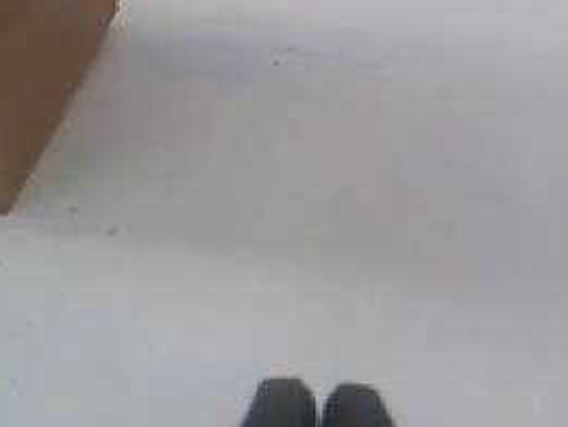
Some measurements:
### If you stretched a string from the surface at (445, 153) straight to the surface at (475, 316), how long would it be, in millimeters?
96 mm.

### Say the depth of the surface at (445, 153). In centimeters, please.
43.6 cm.

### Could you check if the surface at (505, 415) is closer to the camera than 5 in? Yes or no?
No.

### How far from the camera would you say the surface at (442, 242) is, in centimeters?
39.0 cm.

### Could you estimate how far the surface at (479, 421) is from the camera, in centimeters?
32.4 cm.

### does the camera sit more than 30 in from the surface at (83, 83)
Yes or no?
No.

